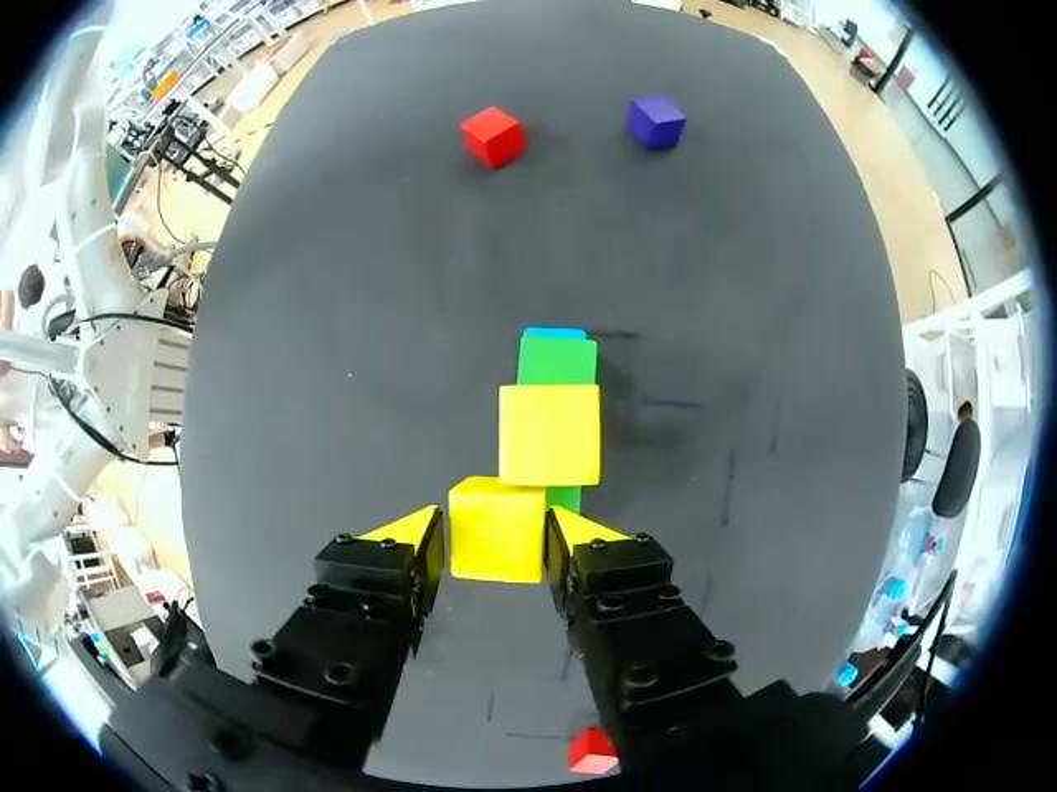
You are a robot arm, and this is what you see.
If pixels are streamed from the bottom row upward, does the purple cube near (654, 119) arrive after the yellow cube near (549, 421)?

yes

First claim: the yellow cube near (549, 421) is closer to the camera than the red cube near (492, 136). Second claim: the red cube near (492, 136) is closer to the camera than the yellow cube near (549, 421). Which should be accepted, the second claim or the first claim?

the first claim

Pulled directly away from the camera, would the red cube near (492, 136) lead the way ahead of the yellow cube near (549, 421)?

yes

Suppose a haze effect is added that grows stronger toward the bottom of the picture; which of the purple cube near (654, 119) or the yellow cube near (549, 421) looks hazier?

the yellow cube

